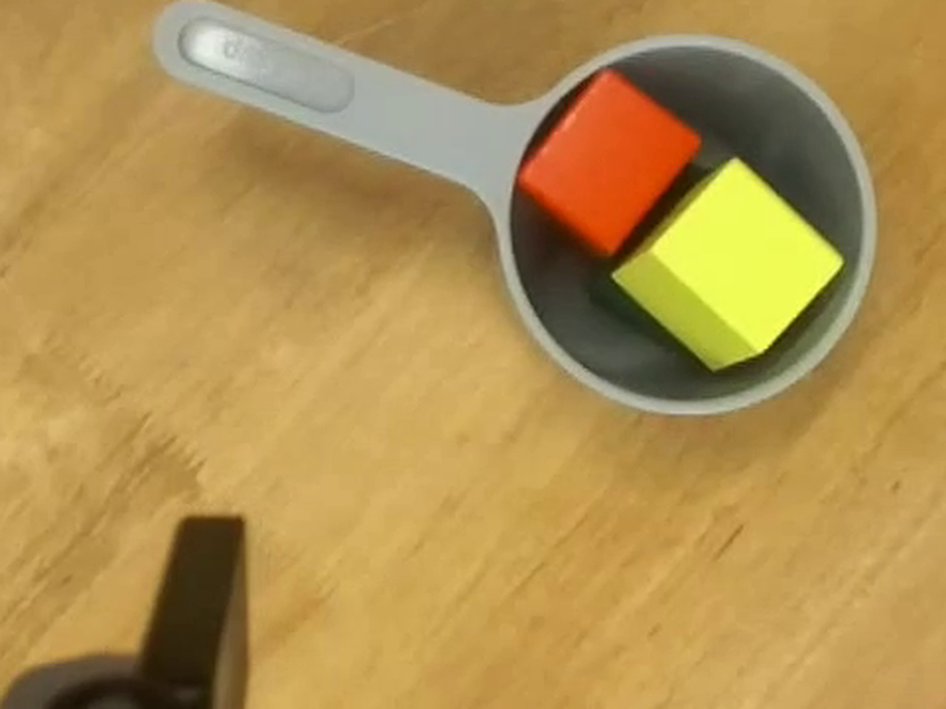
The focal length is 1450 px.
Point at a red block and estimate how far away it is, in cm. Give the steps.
Pixel: (609, 162)
Edges: (556, 227), (654, 101)
Apparent size = √((654 − 556)² + (227 − 101)²) = 160 px
Physical size ≈ 3.5 cm
Distance from the camera = focal length × physical size / apparent size = 1450 × 3.5 / 160 = 31.7 cm
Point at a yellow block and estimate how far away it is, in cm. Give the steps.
Pixel: (728, 262)
Edges: (669, 334), (790, 206)
Apparent size = √((790 − 669)² + (334 − 206)²) = 176 px
Physical size ≈ 4.1 cm
Distance from the camera = focal length × physical size / apparent size = 1450 × 4.1 / 176 = 33.8 cm
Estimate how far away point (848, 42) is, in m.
0.386
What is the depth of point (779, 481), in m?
0.390
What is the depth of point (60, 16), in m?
0.377
